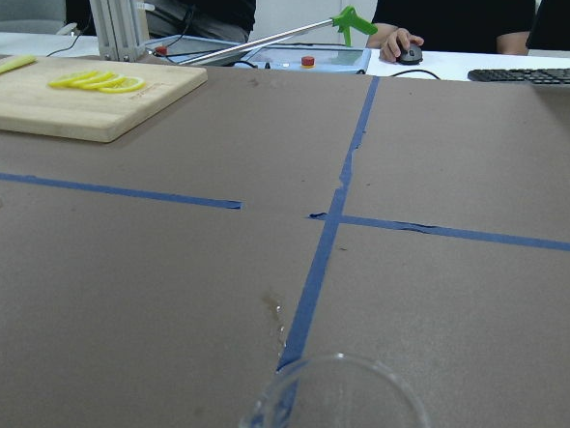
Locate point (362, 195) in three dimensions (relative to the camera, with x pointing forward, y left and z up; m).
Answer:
(0.358, -0.062, 0.015)

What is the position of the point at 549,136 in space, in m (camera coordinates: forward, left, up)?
(0.463, -0.274, 0.080)

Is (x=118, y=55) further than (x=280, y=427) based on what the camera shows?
Yes

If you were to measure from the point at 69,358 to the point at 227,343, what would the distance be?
0.256 ft

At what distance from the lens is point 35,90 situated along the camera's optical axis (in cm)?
53.9

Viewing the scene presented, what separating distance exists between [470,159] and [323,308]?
9.75 inches

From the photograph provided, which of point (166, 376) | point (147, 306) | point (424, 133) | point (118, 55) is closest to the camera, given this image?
point (166, 376)

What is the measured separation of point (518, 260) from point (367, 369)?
139 mm

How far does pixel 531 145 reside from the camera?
0.444 metres

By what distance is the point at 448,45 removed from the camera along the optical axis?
4.511ft

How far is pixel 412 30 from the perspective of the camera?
4.612ft

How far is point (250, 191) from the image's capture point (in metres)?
0.364

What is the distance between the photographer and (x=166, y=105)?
0.536 meters

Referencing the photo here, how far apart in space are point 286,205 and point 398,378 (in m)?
0.169

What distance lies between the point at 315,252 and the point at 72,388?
158 millimetres

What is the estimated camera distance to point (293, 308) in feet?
0.818

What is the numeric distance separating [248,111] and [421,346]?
0.373 metres

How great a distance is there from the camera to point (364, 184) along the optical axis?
375mm

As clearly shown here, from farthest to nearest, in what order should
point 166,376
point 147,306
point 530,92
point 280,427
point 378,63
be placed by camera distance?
point 378,63, point 530,92, point 147,306, point 166,376, point 280,427

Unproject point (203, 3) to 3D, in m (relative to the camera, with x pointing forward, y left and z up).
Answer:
(1.612, 0.293, 0.756)

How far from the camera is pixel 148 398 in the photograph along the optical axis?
0.201 metres

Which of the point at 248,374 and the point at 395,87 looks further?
the point at 395,87
